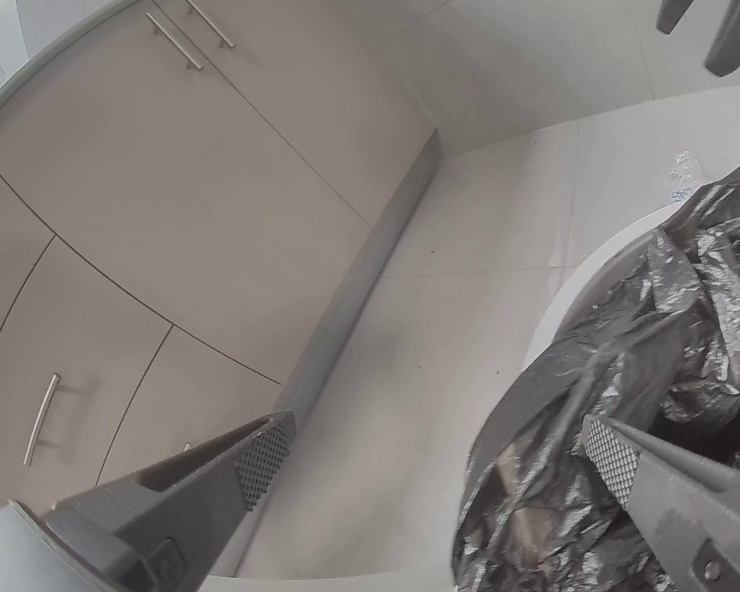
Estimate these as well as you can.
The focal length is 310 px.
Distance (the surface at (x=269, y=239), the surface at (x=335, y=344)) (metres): 0.284
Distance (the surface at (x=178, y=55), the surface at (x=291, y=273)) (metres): 0.450
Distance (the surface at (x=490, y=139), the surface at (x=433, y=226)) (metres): 0.333
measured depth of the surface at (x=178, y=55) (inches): 16.2
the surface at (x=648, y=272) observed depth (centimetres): 11.8
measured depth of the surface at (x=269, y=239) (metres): 0.557
